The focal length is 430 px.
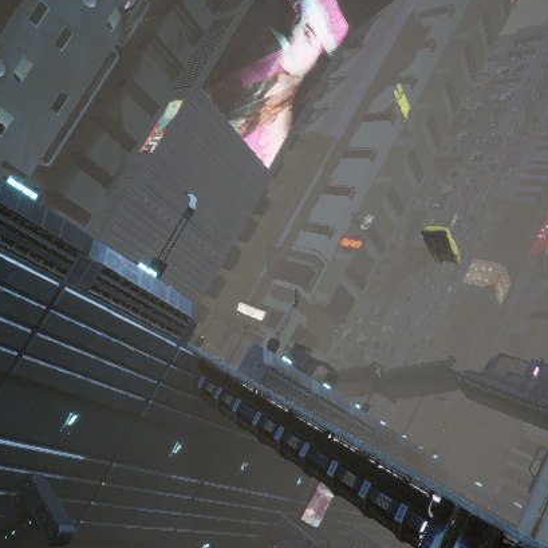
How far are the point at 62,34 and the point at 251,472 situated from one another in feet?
90.7

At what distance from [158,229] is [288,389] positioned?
14070 millimetres

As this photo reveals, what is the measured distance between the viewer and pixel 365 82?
67.5 m

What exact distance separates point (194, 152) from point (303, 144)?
41.5 meters

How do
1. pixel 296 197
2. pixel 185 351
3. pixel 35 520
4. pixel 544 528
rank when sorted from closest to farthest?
pixel 35 520, pixel 185 351, pixel 544 528, pixel 296 197

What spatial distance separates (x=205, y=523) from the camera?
75.4ft

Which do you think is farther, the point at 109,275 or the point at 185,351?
the point at 185,351

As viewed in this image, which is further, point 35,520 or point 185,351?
point 185,351

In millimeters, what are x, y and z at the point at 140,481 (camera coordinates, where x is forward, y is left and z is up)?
(19285, 6420, -9977)

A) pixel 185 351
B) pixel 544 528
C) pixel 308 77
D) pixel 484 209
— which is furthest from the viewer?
pixel 484 209

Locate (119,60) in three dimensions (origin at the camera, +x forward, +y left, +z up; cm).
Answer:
(2936, 1000, 1352)

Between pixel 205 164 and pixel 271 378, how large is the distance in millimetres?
16129

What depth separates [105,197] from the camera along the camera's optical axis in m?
30.1

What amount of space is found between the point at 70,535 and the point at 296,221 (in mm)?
51031

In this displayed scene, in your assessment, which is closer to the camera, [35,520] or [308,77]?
[35,520]

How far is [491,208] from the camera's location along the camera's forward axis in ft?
252

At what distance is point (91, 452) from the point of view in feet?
57.4

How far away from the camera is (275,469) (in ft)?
88.1

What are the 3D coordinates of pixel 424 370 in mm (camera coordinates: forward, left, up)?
(39838, -14073, -9238)

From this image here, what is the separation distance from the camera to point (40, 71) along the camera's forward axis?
24993 mm

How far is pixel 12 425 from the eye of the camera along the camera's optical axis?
15.1 meters

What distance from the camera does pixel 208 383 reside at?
19.7 metres

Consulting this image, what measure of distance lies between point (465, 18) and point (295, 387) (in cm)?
6399
